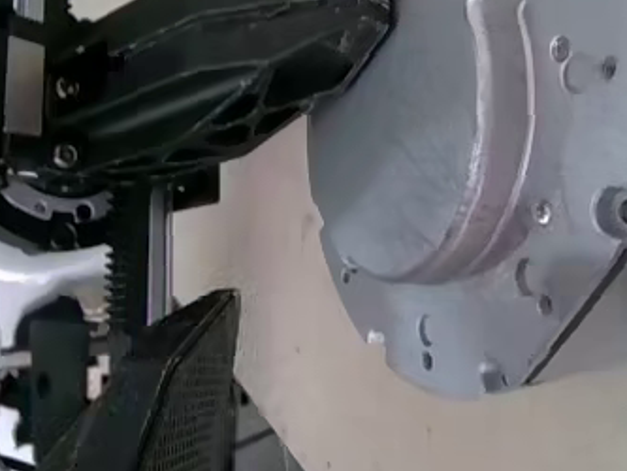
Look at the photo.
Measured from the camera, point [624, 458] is 125 millimeters away.
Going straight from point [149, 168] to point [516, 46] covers 76 millimeters.
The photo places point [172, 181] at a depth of 166 millimeters.
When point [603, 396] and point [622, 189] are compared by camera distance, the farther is point [603, 396].
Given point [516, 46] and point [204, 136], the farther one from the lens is point [204, 136].
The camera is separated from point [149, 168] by 144 millimeters.
